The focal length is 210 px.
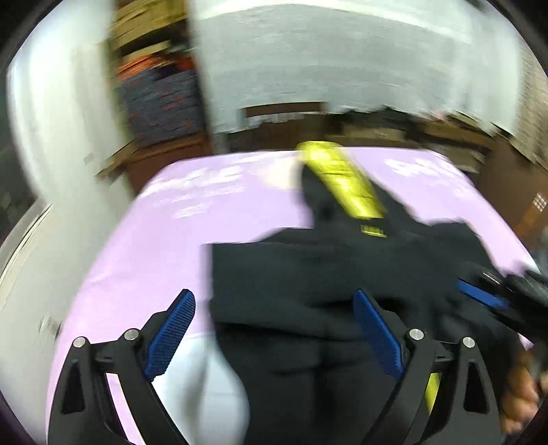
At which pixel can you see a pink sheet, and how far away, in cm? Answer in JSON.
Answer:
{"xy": [144, 246], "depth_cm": 30.3}

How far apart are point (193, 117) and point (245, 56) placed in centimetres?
50.0

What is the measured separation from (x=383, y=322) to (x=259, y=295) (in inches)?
5.22

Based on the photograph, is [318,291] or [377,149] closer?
[318,291]

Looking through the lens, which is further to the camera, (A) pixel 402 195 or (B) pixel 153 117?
(B) pixel 153 117

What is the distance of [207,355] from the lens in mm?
177

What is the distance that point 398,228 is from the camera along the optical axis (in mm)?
269

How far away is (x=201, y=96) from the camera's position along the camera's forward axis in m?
0.961

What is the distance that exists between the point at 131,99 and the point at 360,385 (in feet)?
5.205

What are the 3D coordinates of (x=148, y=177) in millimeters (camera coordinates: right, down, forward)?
(-795, -334, 1118)

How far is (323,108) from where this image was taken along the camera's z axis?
73.6cm

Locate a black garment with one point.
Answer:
(308,270)

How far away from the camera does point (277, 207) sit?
1.149ft

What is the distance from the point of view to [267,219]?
0.330m

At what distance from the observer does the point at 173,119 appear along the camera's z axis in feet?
3.391

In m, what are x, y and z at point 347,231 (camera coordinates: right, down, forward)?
(0.096, 0.001, 0.271)

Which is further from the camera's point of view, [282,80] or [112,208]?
[112,208]

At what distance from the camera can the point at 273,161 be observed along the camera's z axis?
18.79 inches

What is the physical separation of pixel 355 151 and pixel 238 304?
0.480 meters
